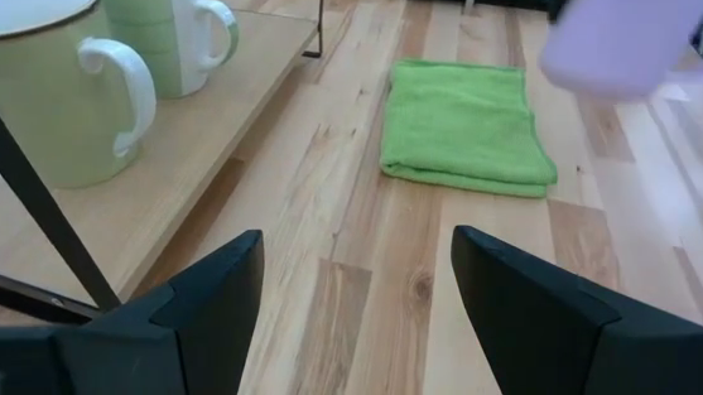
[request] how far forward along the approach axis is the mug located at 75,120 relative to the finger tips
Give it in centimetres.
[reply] 15.8 cm more.
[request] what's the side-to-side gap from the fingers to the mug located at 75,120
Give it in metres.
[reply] Looks like 0.166 m to the left.
